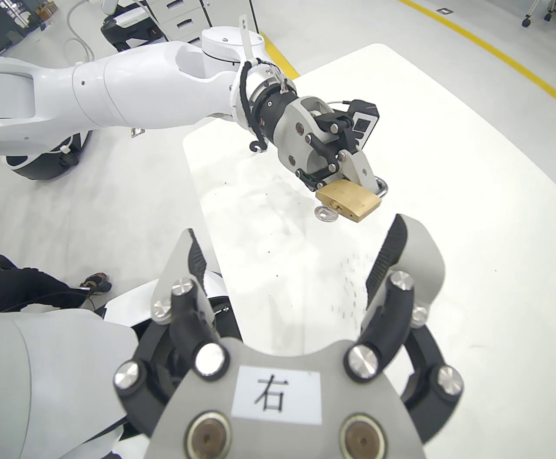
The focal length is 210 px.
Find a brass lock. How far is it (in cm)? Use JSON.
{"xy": [350, 201], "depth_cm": 16.9}
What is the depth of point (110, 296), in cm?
117.9
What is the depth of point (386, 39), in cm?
166.1
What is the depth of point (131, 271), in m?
1.222
